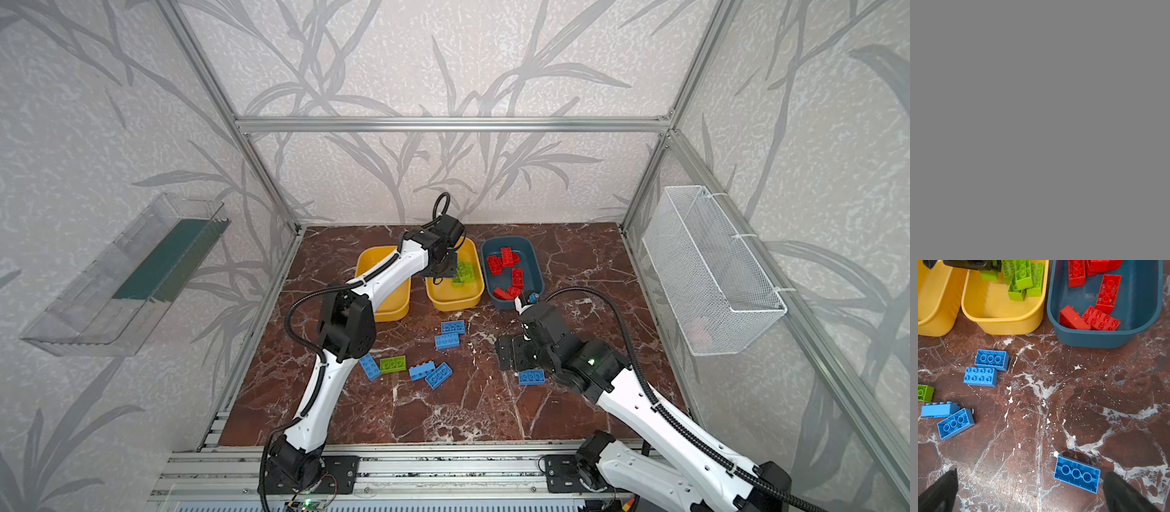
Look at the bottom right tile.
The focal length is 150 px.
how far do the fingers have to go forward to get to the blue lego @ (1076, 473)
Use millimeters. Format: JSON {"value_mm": 93}
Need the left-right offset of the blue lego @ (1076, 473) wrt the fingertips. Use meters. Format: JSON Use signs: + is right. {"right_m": 0.077}
